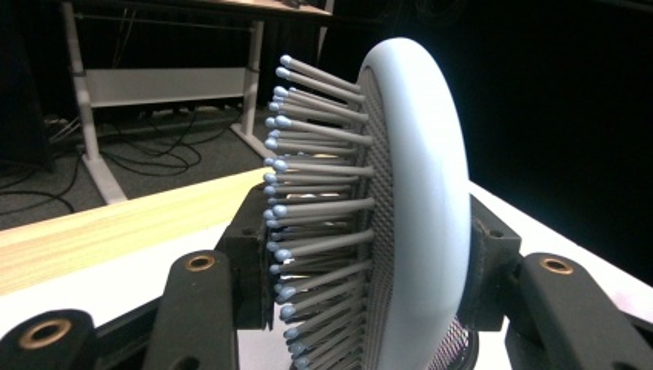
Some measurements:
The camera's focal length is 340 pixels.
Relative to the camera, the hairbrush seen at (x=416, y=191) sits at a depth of 6 cm.
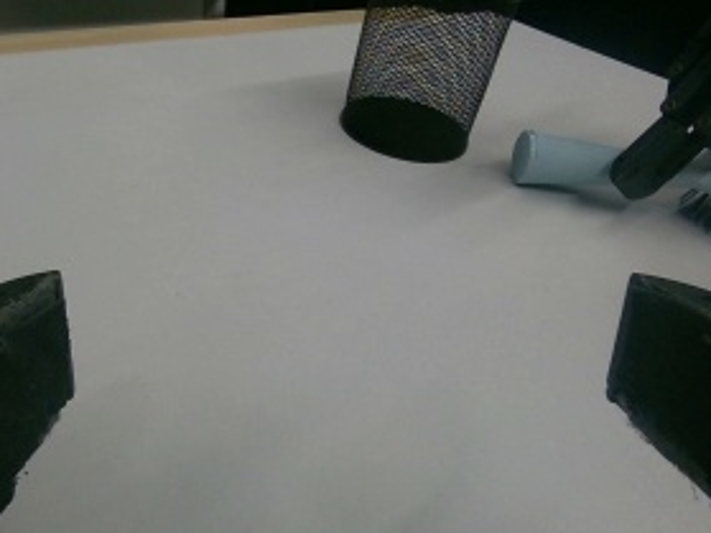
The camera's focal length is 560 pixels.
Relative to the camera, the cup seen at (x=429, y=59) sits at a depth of 30 cm.
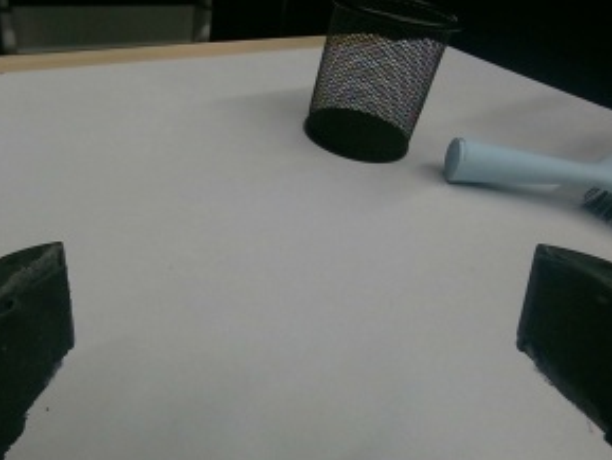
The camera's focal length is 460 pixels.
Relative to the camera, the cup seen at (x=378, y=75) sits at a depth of 31 cm.
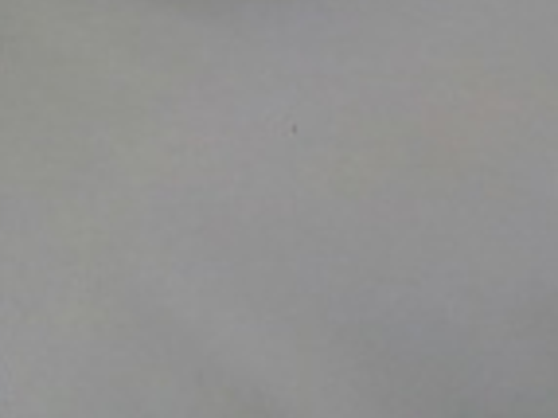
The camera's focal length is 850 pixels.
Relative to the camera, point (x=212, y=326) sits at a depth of 21 cm.
